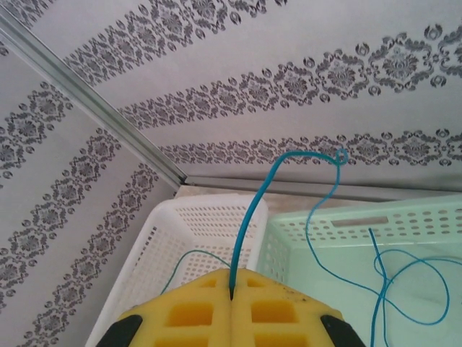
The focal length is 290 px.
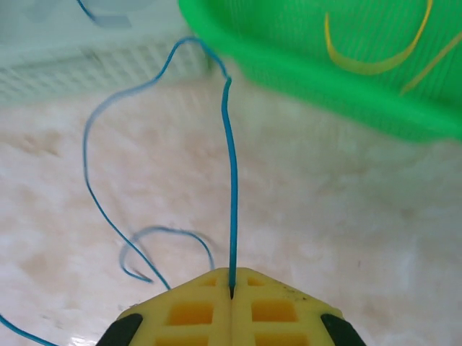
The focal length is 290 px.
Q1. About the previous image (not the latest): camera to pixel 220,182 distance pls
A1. About 27.1 inches from the camera.

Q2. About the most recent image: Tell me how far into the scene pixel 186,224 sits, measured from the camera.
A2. I'd estimate 9.6 inches.

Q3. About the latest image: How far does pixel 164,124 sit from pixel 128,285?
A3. 5.7 inches or so.

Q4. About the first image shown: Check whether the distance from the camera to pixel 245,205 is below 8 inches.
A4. no

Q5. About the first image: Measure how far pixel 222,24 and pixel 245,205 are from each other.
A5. Around 9.9 inches, point to point.

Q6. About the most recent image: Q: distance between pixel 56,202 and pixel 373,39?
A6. Roughly 13.1 inches.

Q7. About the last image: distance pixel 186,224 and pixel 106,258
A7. Around 3.0 inches, point to point.

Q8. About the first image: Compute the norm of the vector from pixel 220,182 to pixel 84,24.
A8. It's about 16.1 inches.

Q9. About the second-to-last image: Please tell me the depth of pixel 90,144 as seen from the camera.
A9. It's 24.8 inches away.

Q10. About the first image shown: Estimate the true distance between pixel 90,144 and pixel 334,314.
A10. Close to 26.3 inches.

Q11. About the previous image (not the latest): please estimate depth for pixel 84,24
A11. Close to 17.3 inches.

